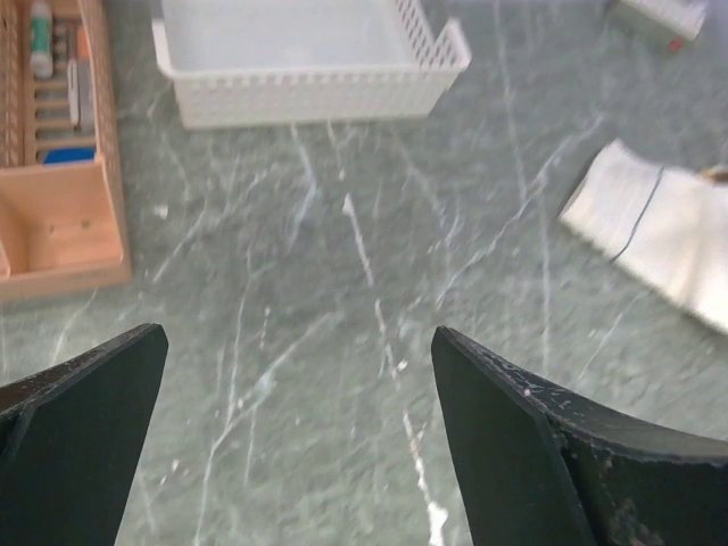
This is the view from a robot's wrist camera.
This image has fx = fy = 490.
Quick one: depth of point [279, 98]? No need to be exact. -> 46 centimetres
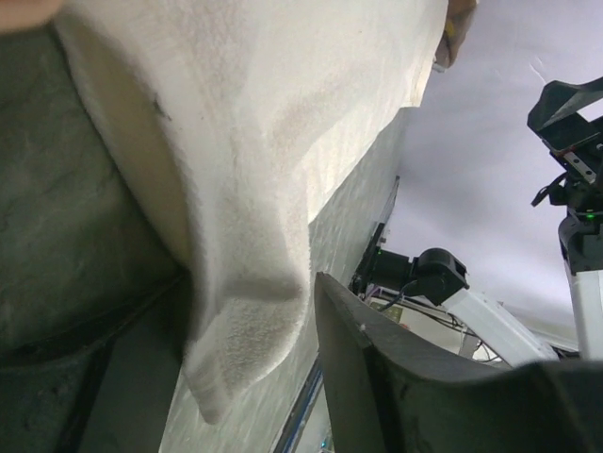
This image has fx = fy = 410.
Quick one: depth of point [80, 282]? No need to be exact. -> 10 centimetres
